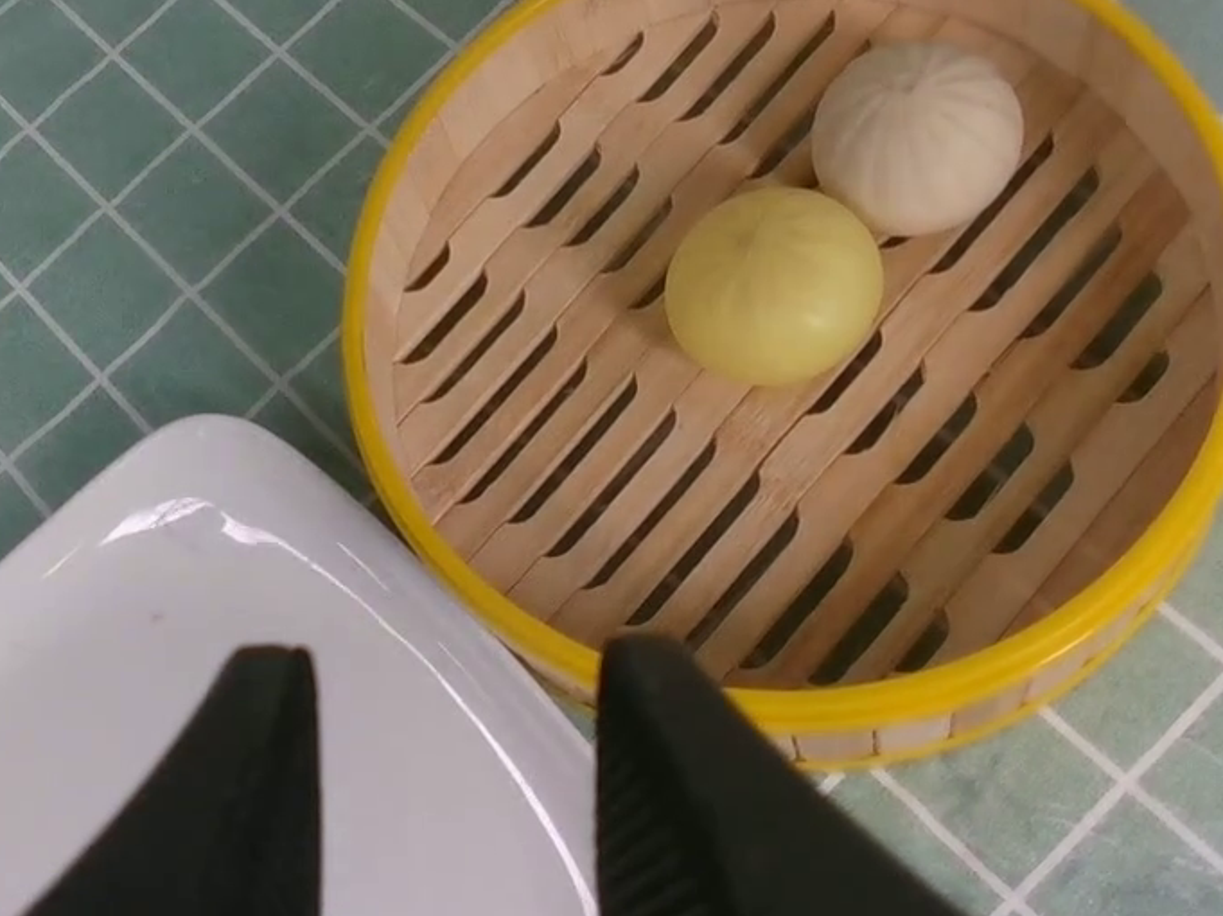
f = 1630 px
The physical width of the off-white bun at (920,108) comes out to 2.0 in.
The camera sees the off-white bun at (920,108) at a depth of 16.3 in.
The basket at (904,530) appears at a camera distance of 16.2 in.
